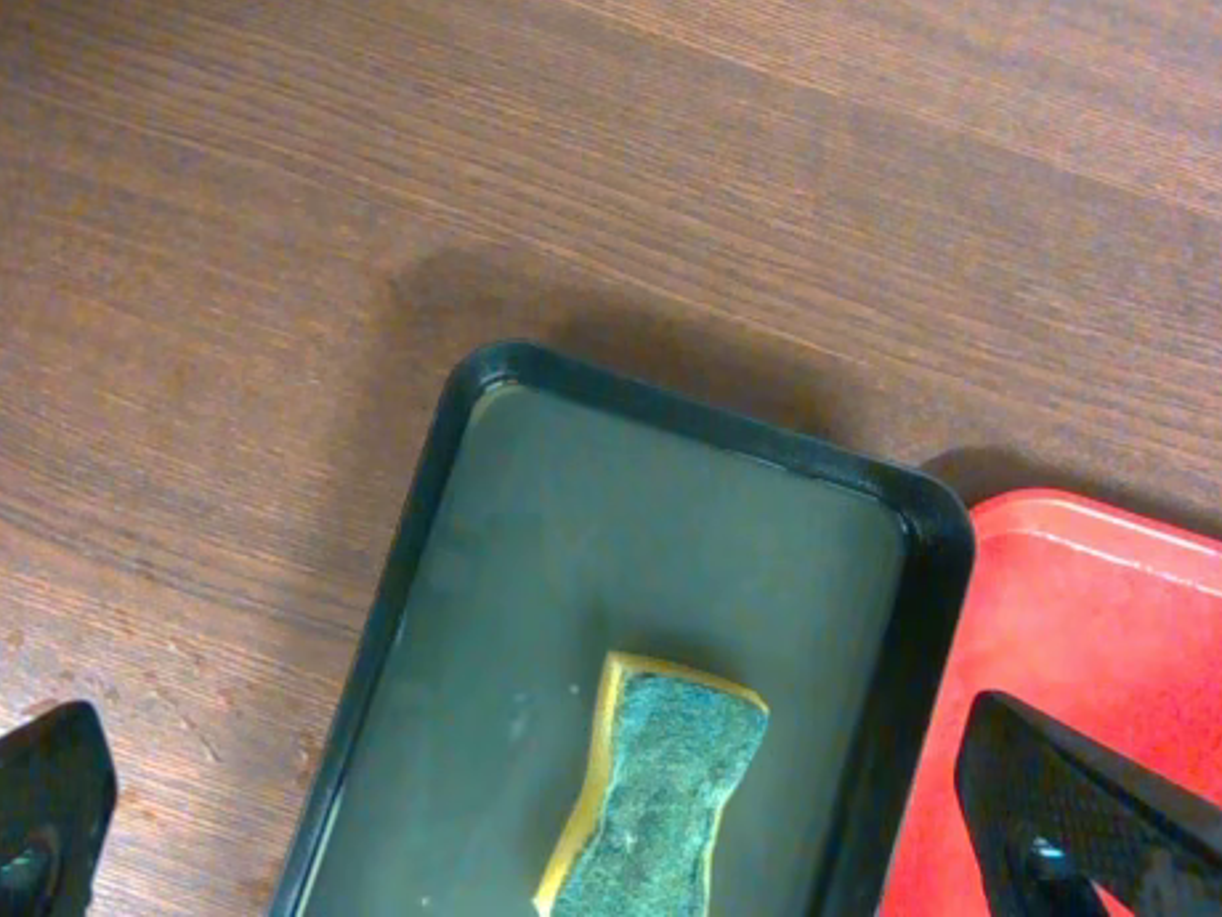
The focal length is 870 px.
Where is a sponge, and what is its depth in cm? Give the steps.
Pixel: (678, 721)
Edges: (585, 783), (718, 822)
Size in pixels = √((718 - 585)² + (822 - 783)²) = 139 px
Actual size ≈ 4.7 cm
Depth = focal length · actual size / size in pixels = 870 · 4.7 / 139 = 29.4 cm
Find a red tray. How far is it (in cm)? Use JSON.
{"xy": [1186, 647], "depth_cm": 33.0}
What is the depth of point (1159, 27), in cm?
36.7
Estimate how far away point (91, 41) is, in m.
0.345
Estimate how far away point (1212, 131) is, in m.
0.362
